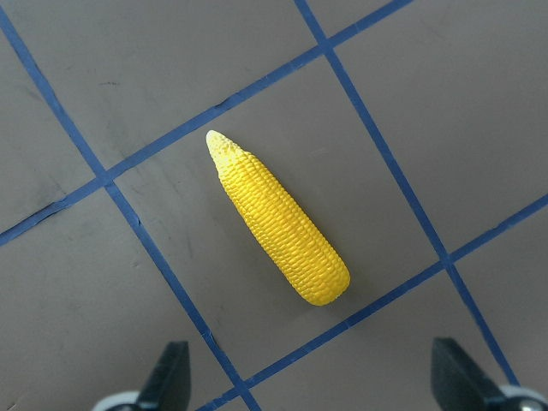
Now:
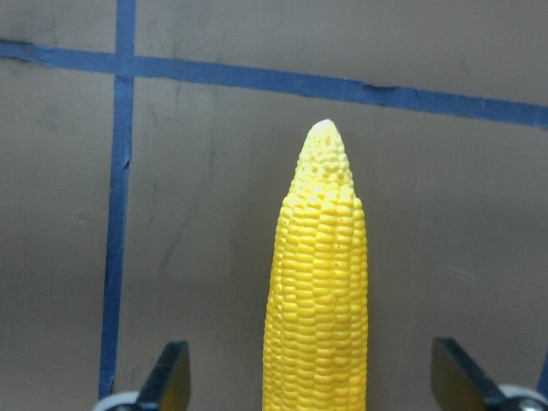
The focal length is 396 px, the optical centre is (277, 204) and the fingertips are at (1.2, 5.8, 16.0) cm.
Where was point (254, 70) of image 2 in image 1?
[164, 136]
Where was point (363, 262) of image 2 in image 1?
[268, 173]
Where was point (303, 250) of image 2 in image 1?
[239, 185]
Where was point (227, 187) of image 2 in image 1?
[191, 194]
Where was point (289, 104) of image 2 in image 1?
[190, 138]
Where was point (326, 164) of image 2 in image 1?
[222, 147]
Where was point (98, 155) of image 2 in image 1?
[122, 228]
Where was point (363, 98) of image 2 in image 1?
[218, 112]
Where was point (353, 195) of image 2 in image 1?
[242, 151]
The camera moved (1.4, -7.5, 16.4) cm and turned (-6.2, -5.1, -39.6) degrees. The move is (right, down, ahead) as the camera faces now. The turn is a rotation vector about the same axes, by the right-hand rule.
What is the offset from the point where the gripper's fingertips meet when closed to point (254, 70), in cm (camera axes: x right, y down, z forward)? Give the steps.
Match in image 1: (164, 136)
Lens distortion: small
Corrected for the turn = (164, 136) rotated by (6.2, 5.1, 39.6) degrees = (280, 49)
Disparity in x = 280 - 254 = 26 px
Pixels from centre = 280 - 277 = 3 px
Depth = (focal length × move right - pixels from centre × move ahead) / disparity = (396 × 1.4 - 3 × 16.4) / 26 = (554.4 - 49.2) / 26 = 505.2 / 26 = 19.4 cm
Right of the camera = (x - centre x) × depth / focal length = (254 - 277) × 19.4 / 396 = -1.1 cm
Down from the camera = (y - centre y) × depth / focal length = (70 - 204) × 19.4 / 396 = -6.6 cm
Offset = (right, down, depth) - fingertips = (-1.1, -6.6, 19.4) - (1.2, 5.8, 16.0) = (-2.3, -12.4, 3.4) cm
Would the fingertips close on that exact spot? no
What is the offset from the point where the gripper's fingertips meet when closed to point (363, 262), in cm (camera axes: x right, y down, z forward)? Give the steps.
Match in image 1: (268, 173)
Lens distortion: small
Corrected for the turn = (268, 173) rotated by (6.2, 5.1, 39.6) degrees = (337, 146)
Disparity in y = 146 - 262 = -116 px
Pixels from centre = 146 - 204 = -58 px
Depth = (focal length × move down - pixels from centre × move ahead) / disparity = (396 × (-7.5) - (-58) × 16.4) / (-116) = (-2970 - (-951.2)) / (-116) = -2018.8 / (-116) = 17.4 cm
Right of the camera = (x - centre x) × depth / focal length = (363 - 277) × 17.4 / 396 = 3.8 cm
Down from the camera = (y - centre y) × depth / focal length = (262 - 204) × 17.4 / 396 = 2.5 cm
Offset = (right, down, depth) - fingertips = (3.8, 2.5, 17.4) - (1.2, 5.8, 16.0) = (2.6, -3.3, 1.4) cm
Would the fingertips close on that exact spot? no
